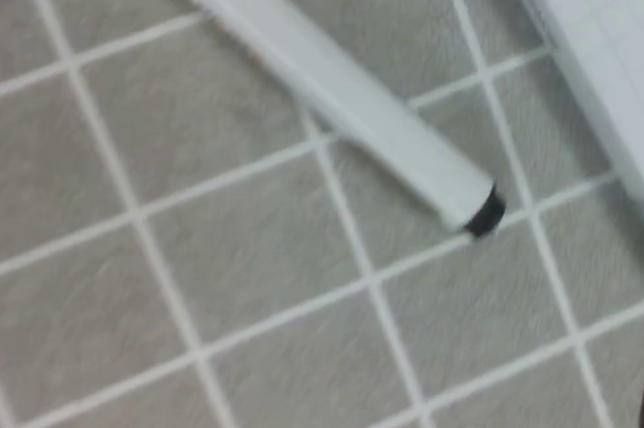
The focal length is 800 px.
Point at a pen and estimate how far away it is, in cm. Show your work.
Position in the image: (324, 82)
Opposite edges: (268, 68), (310, 20)
Apparent size = √((310 - 268)² + (68 - 20)²) = 64 px
True size ≈ 1.5 cm
Distance from the camera = focal length · true size / apparent size = 800 · 1.5 / 64 = 18.8 cm
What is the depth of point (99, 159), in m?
0.197
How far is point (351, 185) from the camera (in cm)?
20.9
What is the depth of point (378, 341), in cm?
21.4
